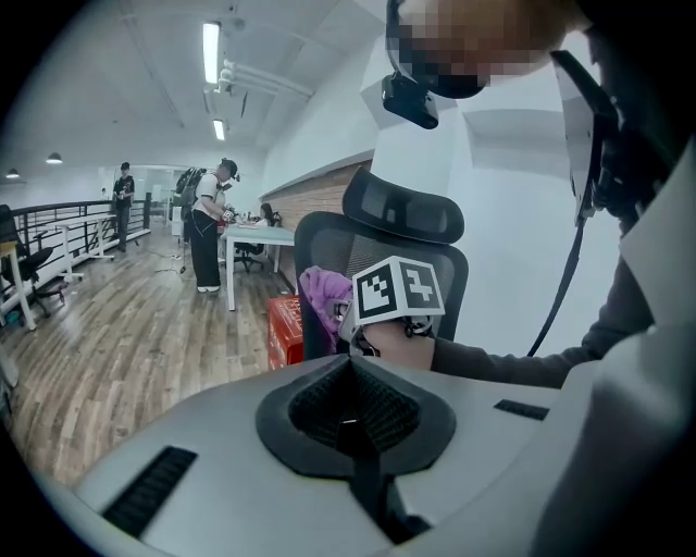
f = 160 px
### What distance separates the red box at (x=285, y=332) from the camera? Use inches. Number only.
24.6

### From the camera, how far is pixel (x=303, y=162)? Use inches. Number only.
62.6

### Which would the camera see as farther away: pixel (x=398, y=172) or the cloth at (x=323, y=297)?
pixel (x=398, y=172)

